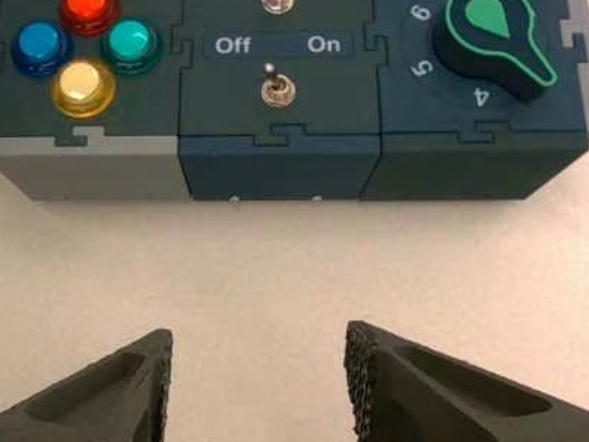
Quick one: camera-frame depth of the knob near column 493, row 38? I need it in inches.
12.2
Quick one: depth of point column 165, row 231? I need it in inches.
15.1
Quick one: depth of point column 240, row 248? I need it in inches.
15.1
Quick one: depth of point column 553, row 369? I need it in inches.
14.7
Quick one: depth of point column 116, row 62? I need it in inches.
12.3
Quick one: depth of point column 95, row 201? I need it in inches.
15.2
